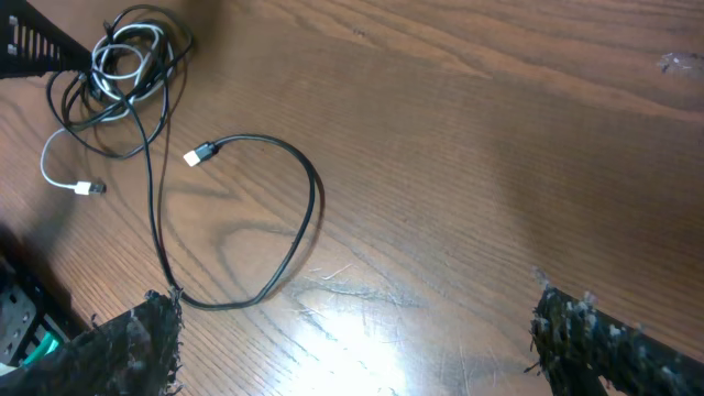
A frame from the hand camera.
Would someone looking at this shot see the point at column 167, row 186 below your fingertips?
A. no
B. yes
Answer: A. no
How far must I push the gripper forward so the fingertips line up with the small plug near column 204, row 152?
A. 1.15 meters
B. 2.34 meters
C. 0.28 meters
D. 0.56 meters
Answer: C. 0.28 meters
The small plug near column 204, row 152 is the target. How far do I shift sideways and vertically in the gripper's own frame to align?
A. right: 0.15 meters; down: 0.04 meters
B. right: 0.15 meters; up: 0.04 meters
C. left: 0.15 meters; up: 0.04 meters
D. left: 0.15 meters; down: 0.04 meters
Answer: D. left: 0.15 meters; down: 0.04 meters
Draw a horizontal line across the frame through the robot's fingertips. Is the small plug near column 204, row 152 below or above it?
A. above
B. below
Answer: A. above
